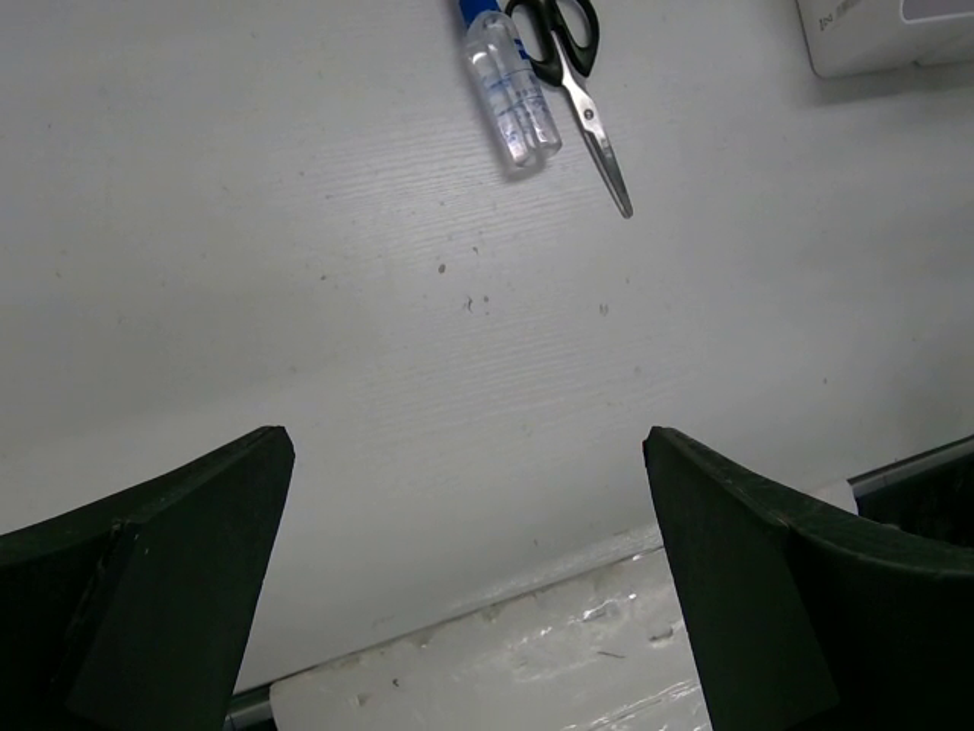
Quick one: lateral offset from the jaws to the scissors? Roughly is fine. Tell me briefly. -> Around 56 mm to the right.
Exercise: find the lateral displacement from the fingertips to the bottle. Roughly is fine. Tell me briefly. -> It comes to 17 mm to the right.
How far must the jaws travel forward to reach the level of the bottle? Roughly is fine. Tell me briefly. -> About 274 mm, forward only.
